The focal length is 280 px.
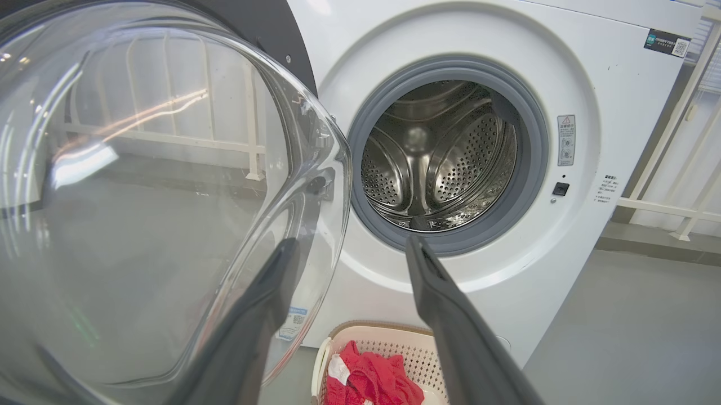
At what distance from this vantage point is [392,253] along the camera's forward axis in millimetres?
519

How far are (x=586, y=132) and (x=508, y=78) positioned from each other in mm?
151

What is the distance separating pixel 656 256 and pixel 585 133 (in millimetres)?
1281

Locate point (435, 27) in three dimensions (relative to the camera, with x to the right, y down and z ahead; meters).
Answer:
(0.102, -0.222, 0.365)

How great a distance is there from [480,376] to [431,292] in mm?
25

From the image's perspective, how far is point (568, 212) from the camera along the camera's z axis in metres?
0.457

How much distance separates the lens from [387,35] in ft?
1.222

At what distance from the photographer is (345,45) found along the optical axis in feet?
1.205

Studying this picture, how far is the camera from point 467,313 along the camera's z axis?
0.074 metres

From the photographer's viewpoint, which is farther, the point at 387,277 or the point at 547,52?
the point at 387,277

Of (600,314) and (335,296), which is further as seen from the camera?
(600,314)

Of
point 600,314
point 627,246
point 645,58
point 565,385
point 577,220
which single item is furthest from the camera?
point 627,246

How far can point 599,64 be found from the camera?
1.177ft

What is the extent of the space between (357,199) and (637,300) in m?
1.112

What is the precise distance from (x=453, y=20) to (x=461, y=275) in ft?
1.376

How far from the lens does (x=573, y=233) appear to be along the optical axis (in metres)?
0.455

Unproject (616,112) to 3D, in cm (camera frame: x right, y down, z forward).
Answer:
(36.6, -11.8, 38.0)

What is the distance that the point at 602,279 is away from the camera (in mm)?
1001

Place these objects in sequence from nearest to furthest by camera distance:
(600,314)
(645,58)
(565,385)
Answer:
(645,58), (565,385), (600,314)

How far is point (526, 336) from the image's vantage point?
1.803ft

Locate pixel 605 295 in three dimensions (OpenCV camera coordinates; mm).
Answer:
(851, 344, 923)

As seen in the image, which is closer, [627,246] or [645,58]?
[645,58]

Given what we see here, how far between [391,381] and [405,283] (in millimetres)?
164
